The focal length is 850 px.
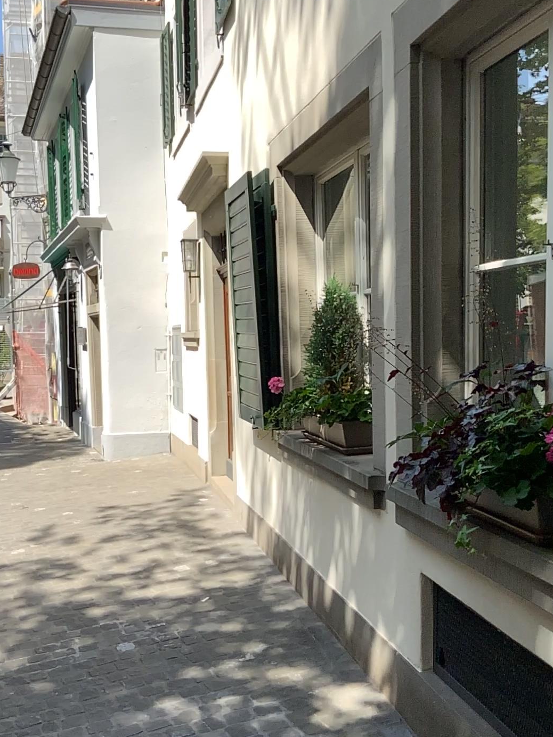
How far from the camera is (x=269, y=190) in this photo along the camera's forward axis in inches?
197

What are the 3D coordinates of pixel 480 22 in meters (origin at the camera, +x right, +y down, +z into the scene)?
(0.62, -1.05, 2.66)

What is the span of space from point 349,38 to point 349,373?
1.45 meters

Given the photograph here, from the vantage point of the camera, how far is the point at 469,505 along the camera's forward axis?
239 centimetres

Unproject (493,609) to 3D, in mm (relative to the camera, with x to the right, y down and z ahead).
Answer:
(622, 694, 2445)

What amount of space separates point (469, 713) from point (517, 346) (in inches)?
48.3

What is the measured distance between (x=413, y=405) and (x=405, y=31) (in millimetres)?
1274

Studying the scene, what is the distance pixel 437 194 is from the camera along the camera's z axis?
9.83 feet

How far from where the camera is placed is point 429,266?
3.02 metres

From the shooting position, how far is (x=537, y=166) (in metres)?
2.72

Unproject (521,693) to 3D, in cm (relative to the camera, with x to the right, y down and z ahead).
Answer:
(68, 91, 237)

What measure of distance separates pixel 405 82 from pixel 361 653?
7.57 ft

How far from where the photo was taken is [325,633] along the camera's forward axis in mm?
4012

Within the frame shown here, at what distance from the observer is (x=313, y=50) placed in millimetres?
4007

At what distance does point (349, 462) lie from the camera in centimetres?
365

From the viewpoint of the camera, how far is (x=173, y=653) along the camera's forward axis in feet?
12.7
